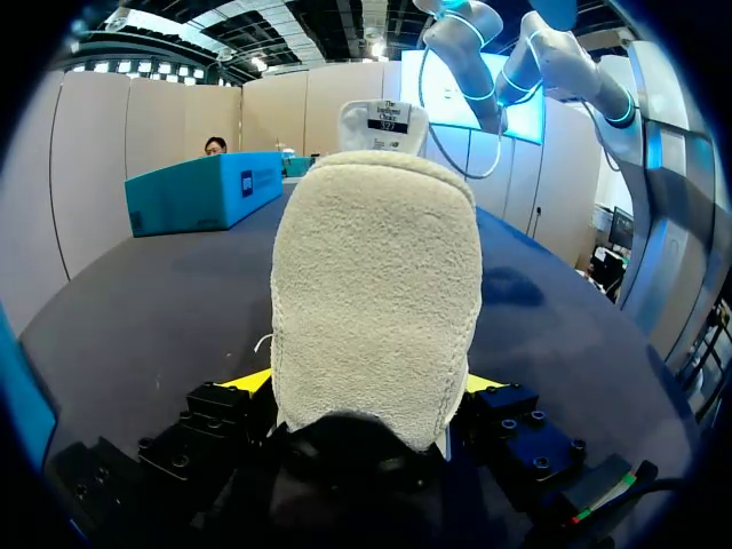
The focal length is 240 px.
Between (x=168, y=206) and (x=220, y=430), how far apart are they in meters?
0.495

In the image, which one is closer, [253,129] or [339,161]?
[339,161]

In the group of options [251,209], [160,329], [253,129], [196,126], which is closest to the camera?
[160,329]

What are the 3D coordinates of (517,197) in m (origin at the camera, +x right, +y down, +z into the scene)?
(1.467, -0.792, 1.873)

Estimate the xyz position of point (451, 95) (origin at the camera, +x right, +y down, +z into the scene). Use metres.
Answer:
(0.613, -1.297, 1.248)

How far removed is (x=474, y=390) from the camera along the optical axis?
0.249ft

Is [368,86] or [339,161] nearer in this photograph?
[339,161]

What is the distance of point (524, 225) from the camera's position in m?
1.973

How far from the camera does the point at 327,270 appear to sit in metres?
0.060

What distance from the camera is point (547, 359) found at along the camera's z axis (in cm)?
14.9

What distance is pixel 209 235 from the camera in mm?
366

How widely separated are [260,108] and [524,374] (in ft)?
9.787

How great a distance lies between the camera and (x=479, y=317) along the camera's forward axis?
20.2 cm

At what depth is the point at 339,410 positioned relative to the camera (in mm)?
60

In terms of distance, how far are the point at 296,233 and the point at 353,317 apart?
0.026 meters

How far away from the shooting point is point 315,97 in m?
1.877

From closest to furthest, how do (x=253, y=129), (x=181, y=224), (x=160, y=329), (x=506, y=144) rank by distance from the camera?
1. (x=160, y=329)
2. (x=181, y=224)
3. (x=506, y=144)
4. (x=253, y=129)

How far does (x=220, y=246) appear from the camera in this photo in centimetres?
31.8

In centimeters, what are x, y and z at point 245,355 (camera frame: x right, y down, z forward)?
(-8.3, 5.2, 14.9)

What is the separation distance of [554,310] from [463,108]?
5.513ft

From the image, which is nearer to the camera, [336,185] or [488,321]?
[336,185]

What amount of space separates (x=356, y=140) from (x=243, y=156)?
1.198 feet

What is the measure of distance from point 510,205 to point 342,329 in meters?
2.451
